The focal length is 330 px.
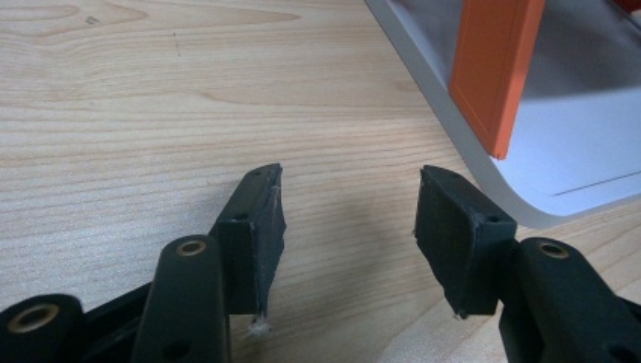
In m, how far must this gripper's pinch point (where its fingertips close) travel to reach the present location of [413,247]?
0.029

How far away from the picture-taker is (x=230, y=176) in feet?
0.373

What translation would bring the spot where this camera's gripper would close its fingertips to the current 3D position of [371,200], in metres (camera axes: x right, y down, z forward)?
(0.009, -0.001, 0.009)

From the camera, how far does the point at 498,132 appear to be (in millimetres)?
128

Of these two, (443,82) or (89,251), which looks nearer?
(89,251)

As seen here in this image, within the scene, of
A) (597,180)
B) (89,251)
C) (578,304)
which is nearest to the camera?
(578,304)

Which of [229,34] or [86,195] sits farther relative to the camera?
[229,34]

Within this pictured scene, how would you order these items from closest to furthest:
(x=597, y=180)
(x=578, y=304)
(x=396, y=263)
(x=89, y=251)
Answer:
(x=578, y=304) → (x=89, y=251) → (x=396, y=263) → (x=597, y=180)

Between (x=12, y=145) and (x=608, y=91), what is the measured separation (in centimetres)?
28.8

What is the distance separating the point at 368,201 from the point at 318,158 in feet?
0.083

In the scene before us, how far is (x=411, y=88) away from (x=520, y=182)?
0.067 metres

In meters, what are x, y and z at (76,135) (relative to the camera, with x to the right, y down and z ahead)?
(-0.081, -0.015, 0.107)

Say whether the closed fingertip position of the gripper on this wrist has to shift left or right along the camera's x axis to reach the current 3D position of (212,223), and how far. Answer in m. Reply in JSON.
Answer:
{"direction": "left", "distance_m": 0.044}

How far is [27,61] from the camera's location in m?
0.117

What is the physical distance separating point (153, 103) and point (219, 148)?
31 millimetres

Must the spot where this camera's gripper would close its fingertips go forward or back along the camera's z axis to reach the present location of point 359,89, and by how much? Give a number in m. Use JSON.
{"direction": "forward", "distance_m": 0.039}

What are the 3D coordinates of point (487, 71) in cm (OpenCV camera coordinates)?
(6.6, -4.3, 12.9)

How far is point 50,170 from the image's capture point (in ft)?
0.327

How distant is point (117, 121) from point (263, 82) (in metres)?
0.058

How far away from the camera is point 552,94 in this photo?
7.05 inches

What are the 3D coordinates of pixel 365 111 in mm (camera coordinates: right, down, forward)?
(20, -32, 147)

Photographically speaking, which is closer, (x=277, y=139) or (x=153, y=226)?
(x=153, y=226)

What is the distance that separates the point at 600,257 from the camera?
13.7 centimetres

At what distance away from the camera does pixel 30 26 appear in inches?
4.93

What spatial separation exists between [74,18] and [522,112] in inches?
8.10

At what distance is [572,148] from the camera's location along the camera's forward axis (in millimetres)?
157

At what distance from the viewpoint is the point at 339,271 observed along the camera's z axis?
10.6cm
